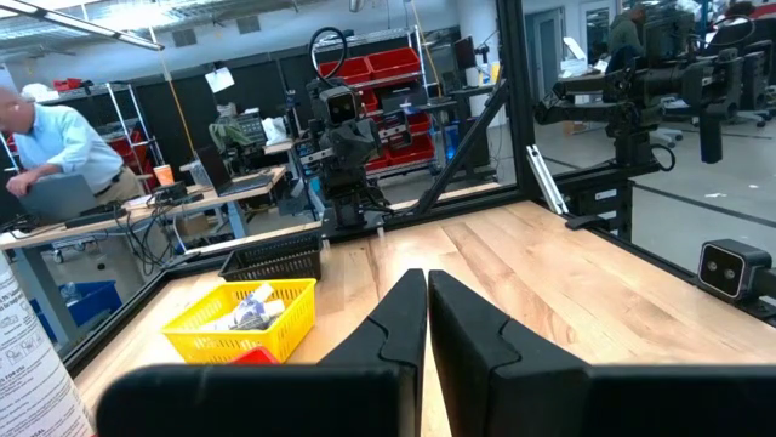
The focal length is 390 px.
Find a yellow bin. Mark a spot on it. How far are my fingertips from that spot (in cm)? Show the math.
Where the fingertips would meet: pixel (427, 291), depth ≈ 11.0 cm
Yellow bin: pixel (203, 346), depth ≈ 42.4 cm
Ahead = object depth - fingertip depth = 42.4 - 11.0 = 31.4 cm
Right of the fingertips ≈ -21.5 cm
Down from the fingertips ≈ 11.5 cm
Straight-line distance = √(ahead² + right² + down²) = √(31.4² + (-21.5)² + 11.5²) = 39.8 cm
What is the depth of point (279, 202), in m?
2.318
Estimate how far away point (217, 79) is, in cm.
374.5
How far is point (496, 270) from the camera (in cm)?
53.6
